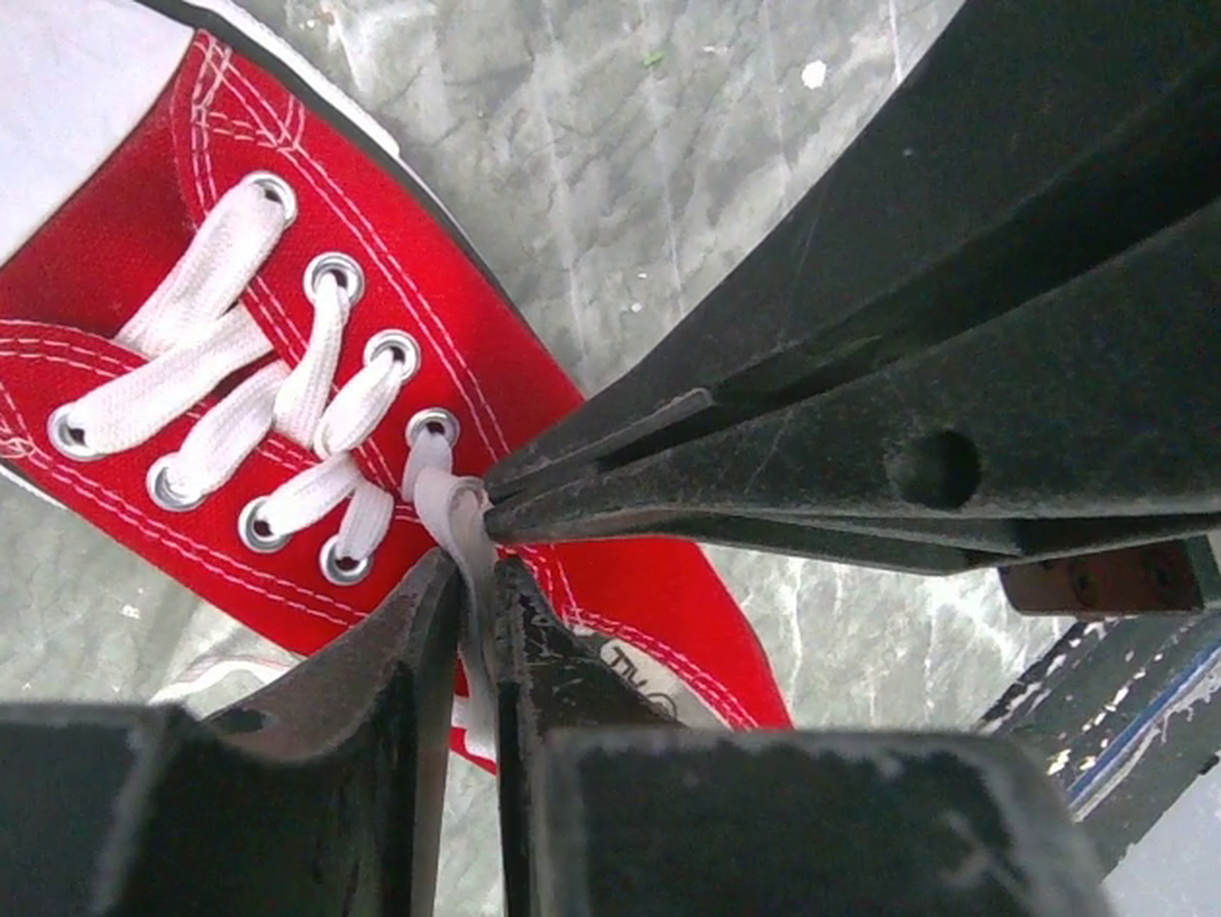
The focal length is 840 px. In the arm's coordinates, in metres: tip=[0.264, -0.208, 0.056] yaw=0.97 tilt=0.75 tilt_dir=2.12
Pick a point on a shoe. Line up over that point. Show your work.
Shoe: at (18, 175)
Where the gripper would land: (404, 499)
Error right in the picture ≈ -0.066 m
Error up in the picture ≈ 0.064 m
Picture right, in the arm's axes = (cos(yaw), sin(yaw)) = (cos(0.97), sin(0.97)) = (0.565, 0.825)
Picture up, in the arm's axes = (-sin(yaw), cos(yaw)) = (-0.825, 0.565)
Move = error right · picture right + error up · picture up = -0.066 · (0.565, 0.825) + 0.064 · (-0.825, 0.565) = (-0.090, -0.018) m
New position = tip + move = (0.264, -0.208) + (-0.090, -0.018) = (0.174, -0.226) m
Distance to move = √((-0.090)² + (-0.018)²) = 0.092 m
Lined up already (within 0.02 m)? 0.092 ≥ 0.02, so no
